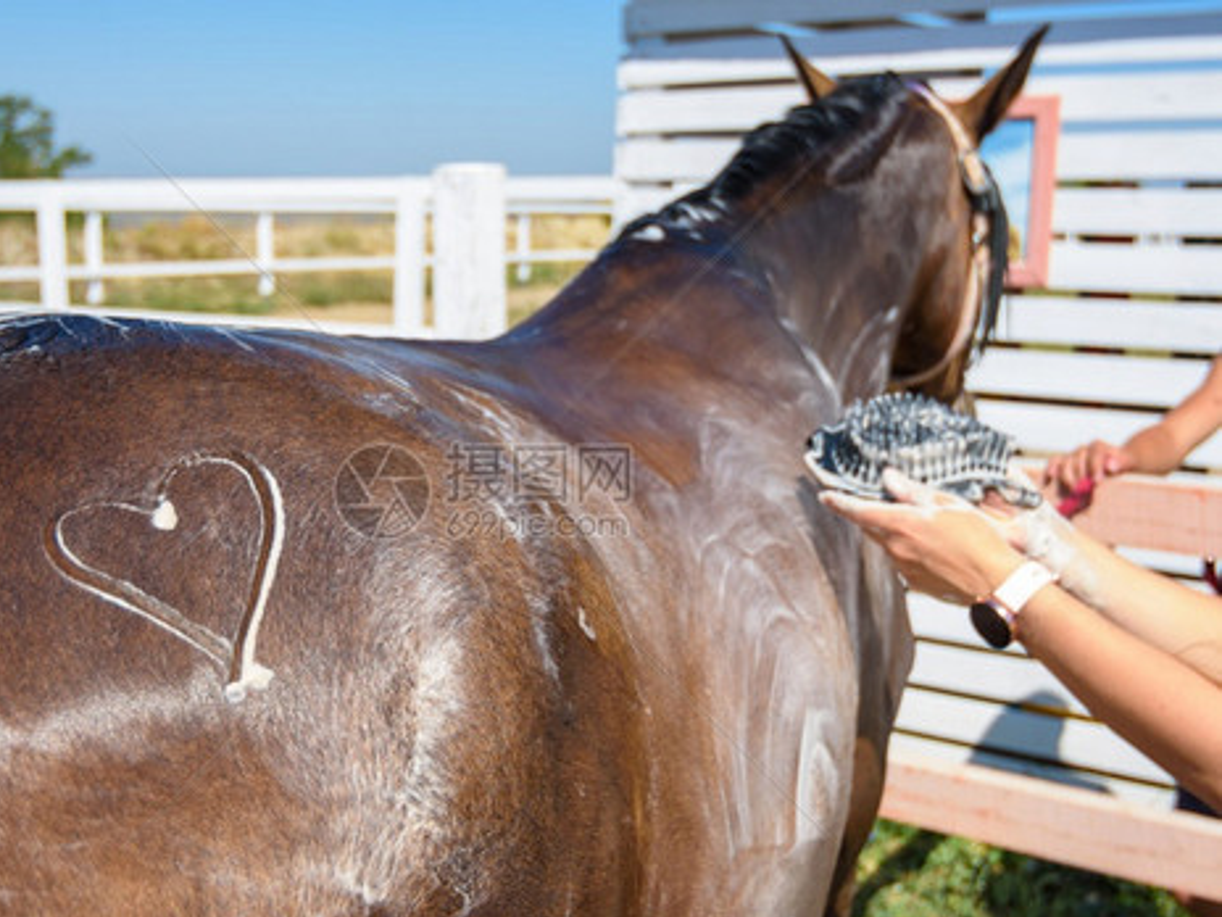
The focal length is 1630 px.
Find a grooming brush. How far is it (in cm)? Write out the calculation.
Position in the image: (915, 451)
Endpoints: (812, 438), (1038, 494)
Size in the image = sqrt((1038 - 812)^2 + (494 - 438)^2) = 233 px
Actual size ≈ 17.3 cm
Depth = focal length * actual size / size in the image = 1630 * 17.3 / 233 = 121.0 cm
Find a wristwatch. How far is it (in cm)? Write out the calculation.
Position in the image: (1007, 604)
Endpoints: (981, 636), (1038, 565)
Size in the image = sqrt((1038 - 981)^2 + (636 - 565)^2) = 91 px
Actual size ≈ 6.4 cm
Depth = focal length * actual size / size in the image = 1630 * 6.4 / 91 = 114.6 cm
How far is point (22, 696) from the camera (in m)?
0.907
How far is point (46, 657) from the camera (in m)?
0.918
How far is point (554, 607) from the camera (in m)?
1.047
